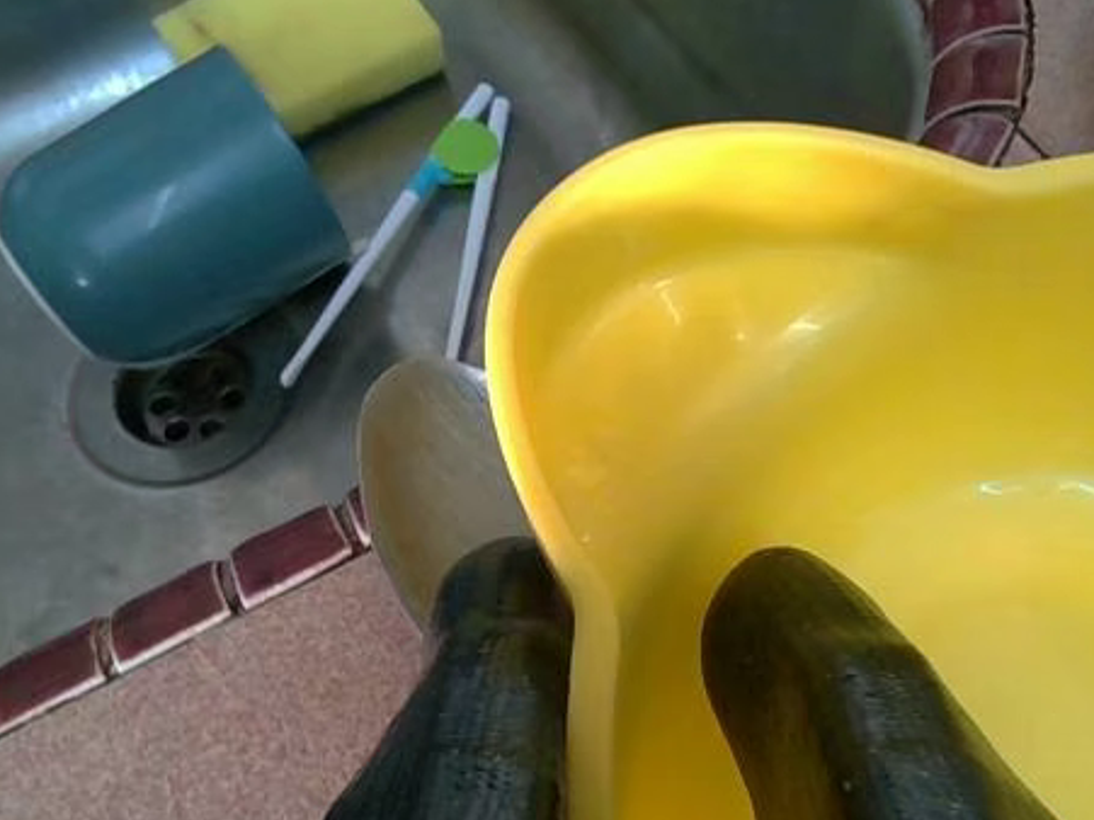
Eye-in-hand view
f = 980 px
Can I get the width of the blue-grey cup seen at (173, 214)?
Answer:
I'd estimate 9.2 centimeters.
